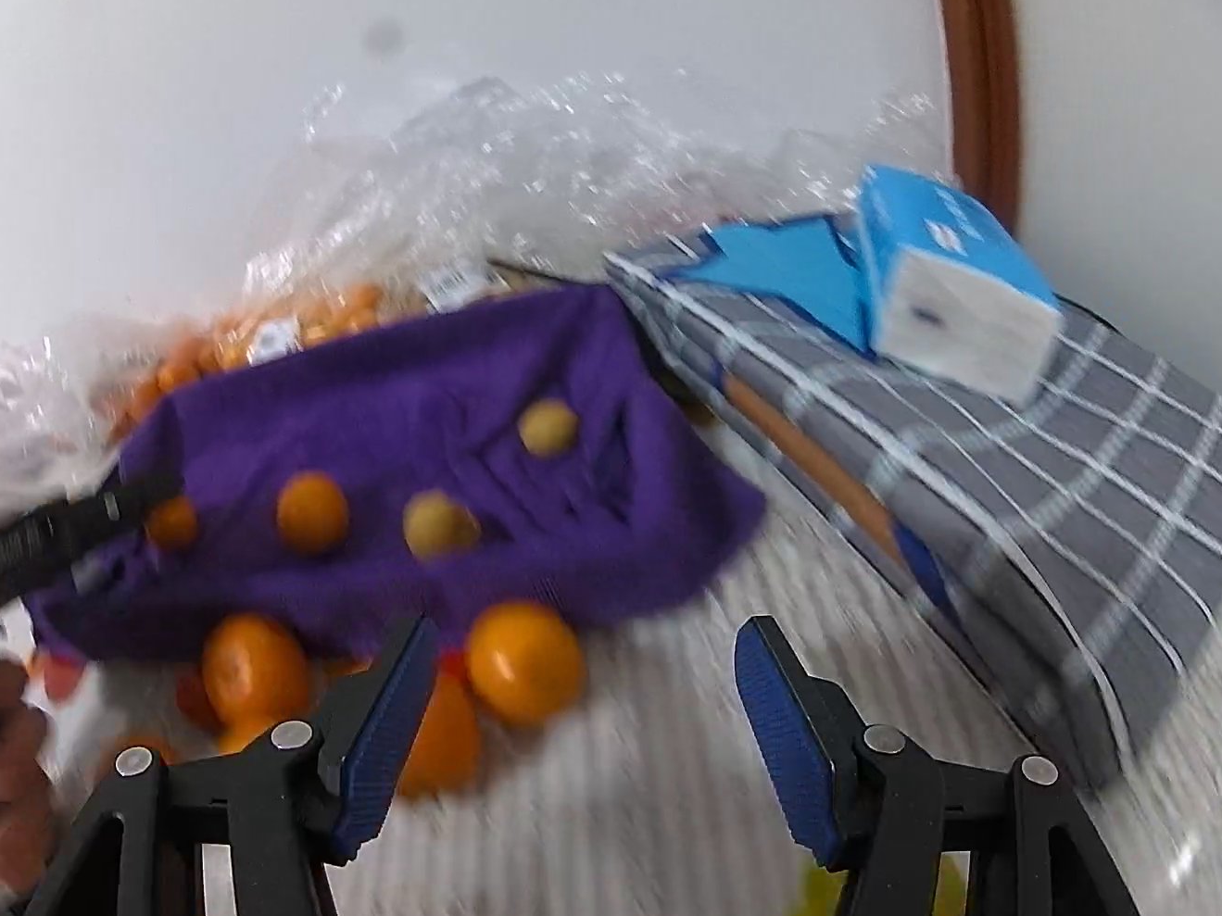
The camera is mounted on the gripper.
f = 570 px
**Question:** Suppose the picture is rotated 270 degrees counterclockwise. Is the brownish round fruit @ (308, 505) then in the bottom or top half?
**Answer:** top

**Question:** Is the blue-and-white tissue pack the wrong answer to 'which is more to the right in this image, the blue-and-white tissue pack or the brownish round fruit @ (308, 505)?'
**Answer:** no

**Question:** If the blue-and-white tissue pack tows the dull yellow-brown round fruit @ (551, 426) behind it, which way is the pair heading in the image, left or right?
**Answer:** right

